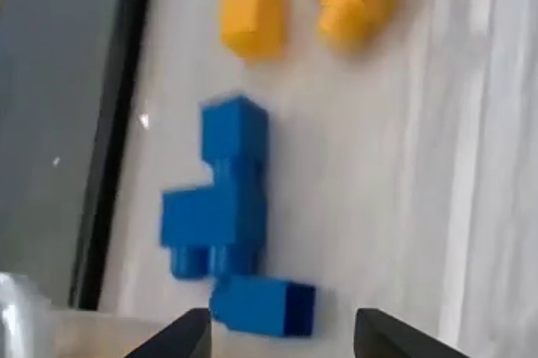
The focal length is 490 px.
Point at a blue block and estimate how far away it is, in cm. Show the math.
Position in the image: (259, 304)
Opposite edges: (212, 298), (314, 312)
Size in pixels = √((314 - 212)² + (312 - 298)²) = 103 px
Actual size ≈ 5.8 cm
Depth = focal length × actual size / size in pixels = 490 × 5.8 / 103 = 27.6 cm
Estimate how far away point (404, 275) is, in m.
0.249
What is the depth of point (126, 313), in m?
0.377
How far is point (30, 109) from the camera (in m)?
2.287
